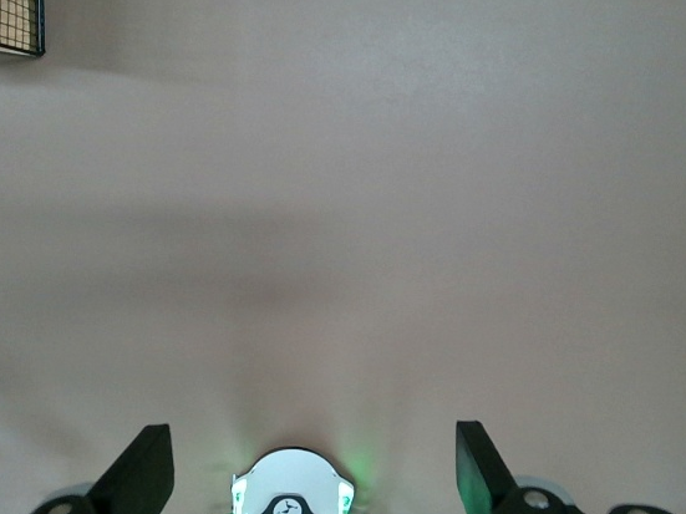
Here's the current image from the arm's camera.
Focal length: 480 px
**Depth to point [35, 93], please. (in millimetres)**
597 millimetres.

**How distant is point [592, 296] from point [257, 464] (millimetres)?**
554 millimetres.

**How much is the distance from point [250, 18] to point [37, 294] (millimetres)?**
471 millimetres.

**Estimate the distance between the camera and point [592, 296]. (in millimetres)**
678 millimetres.

**Quick one: depth of point [257, 464] (millimetres)?**
735 millimetres.

**Range to point [250, 18] (millimetres)?**
578 millimetres.

**Give me the range from the camera to point [364, 106]. (in millimetres)**
606 millimetres.

